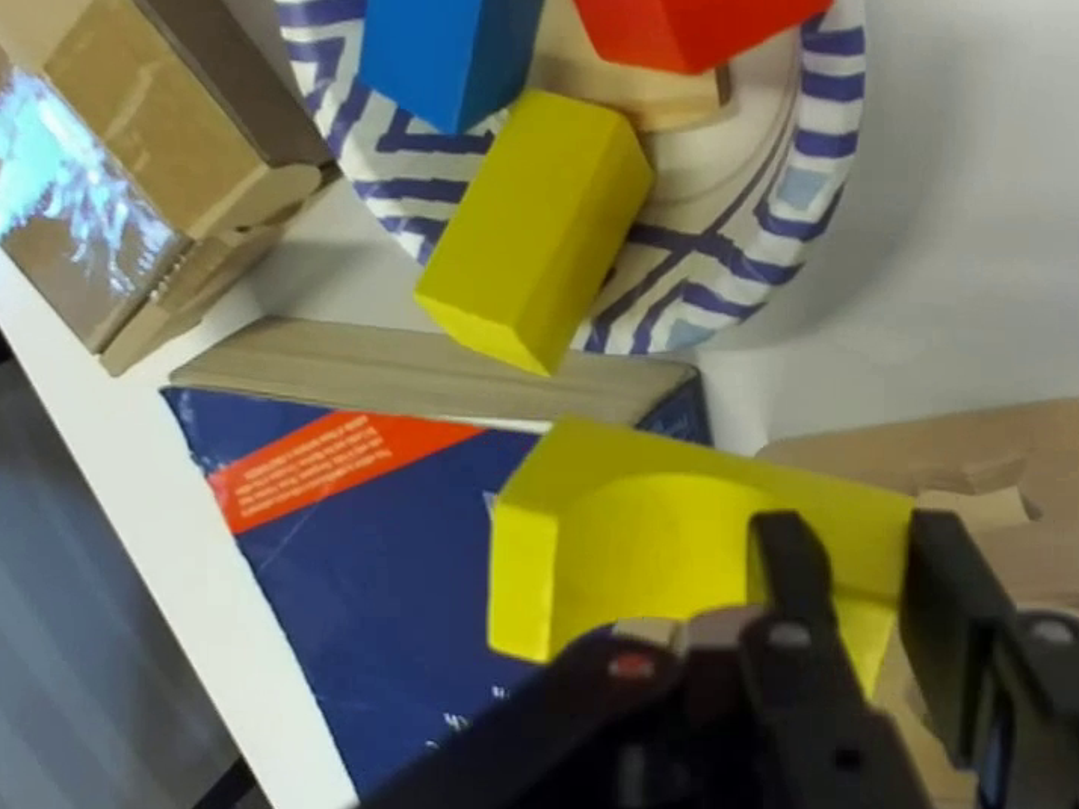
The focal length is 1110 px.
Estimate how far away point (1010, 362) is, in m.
0.263
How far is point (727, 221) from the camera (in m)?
0.265
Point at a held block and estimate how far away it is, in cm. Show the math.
Location: (665, 543)
Edges: (491, 531), (901, 590)
Size in pixels = √((901 − 491)² + (590 − 531)²) = 414 px
True size ≈ 6.4 cm
Depth = focal length × true size / size in pixels = 1110 × 6.4 / 414 = 17.2 cm
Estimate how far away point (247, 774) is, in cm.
101.6
